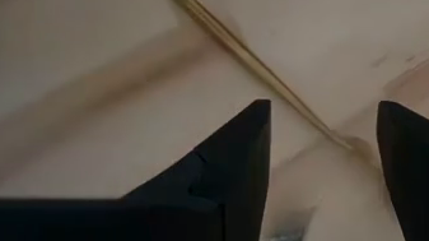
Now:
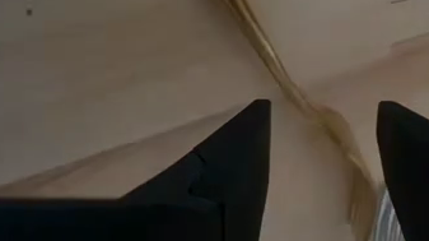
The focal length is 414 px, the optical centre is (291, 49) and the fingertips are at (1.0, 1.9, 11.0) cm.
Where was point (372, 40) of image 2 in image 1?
[369, 87]
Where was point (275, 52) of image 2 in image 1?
[312, 113]
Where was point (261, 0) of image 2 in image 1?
[298, 86]
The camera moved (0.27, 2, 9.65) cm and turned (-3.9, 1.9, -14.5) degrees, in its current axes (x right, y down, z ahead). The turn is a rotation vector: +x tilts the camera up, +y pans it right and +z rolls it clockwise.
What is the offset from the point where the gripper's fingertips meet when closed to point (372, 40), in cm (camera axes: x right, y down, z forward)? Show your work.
Same point in image 1: (369, 87)
Lens distortion: small
With the camera's turn undone = (369, 87) rotated by (3.9, -1.9, 14.5) degrees = (346, 75)
Disparity in y = 75 - 40 = 35 px
Pixels from centre = 75 - 49 = 26 px
Depth = (focal length * move down - pixels from centre * move ahead) / disparity = (414 * 2 - 26 * 9.65) / 35 = (828 - 250.9) / 35 = 577.1 / 35 = 16.5 cm
Right of the camera = (x - centre x) * depth / focal length = (372 - 291) * 16.5 / 414 = 3.2 cm
Down from the camera = (y - centre y) * depth / focal length = (40 - 49) * 16.5 / 414 = -0.4 cm
From the fingertips = (right, down, depth) - fingertips = (3.2, -0.4, 16.5) - (1.0, 1.9, 11.0) = (2.2, -2.3, 5.5) cm
Is that point where the fingertips would close? no
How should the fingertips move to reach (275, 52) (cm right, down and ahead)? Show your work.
Same point in image 1: (312, 113)
Lens distortion: small
With the camera's turn undone = (312, 113) rotated by (3.9, -1.9, 14.5) degrees = (285, 86)
Disparity in y = 86 - 52 = 34 px
Pixels from centre = 86 - 49 = 37 px
Depth = (focal length * move down - pixels from centre * move ahead) / disparity = (414 * 2 - 37 * 9.65) / 34 = (828 - 357.05) / 34 = 470.95 / 34 = 13.9 cm
Right of the camera = (x - centre x) * depth / focal length = (275 - 291) * 13.9 / 414 = -0.5 cm
Down from the camera = (y - centre y) * depth / focal length = (52 - 49) * 13.9 / 414 = 0.1 cm
From the fingertips = (right, down, depth) - fingertips = (-0.5, 0.1, 13.9) - (1.0, 1.9, 11.0) = (-1.5, -1.8, 2.9) cm
Is that point where the fingertips would close? no
